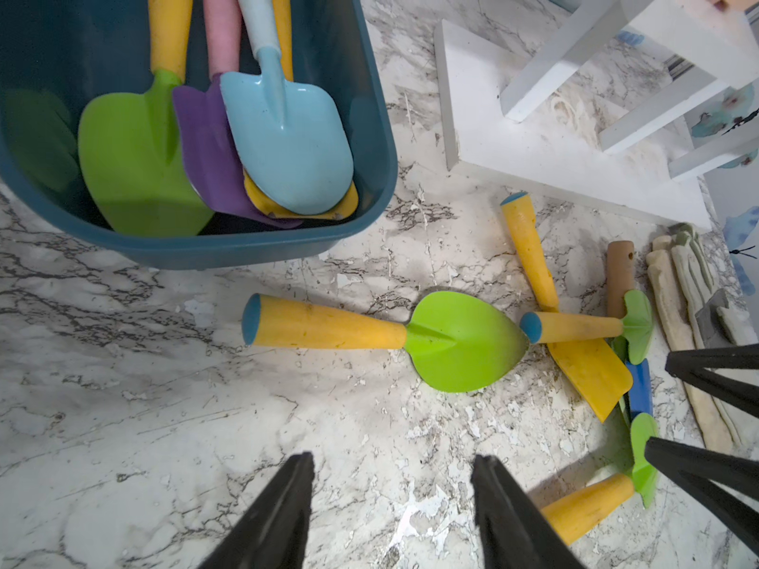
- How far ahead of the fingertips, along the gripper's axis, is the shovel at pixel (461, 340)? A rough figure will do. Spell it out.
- One hundred forty-five millimetres.
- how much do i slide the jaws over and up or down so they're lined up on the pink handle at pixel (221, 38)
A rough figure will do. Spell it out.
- Left by one hundred eight millimetres / up by one hundred thirty millimetres.
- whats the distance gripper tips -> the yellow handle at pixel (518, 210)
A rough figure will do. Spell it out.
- Two hundred forty-three millimetres.
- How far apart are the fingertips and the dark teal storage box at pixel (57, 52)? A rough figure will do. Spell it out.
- Two hundred forty-nine millimetres.
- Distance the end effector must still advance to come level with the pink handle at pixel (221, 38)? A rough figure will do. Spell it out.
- One hundred eighty-six millimetres.
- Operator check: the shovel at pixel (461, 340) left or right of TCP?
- Right.
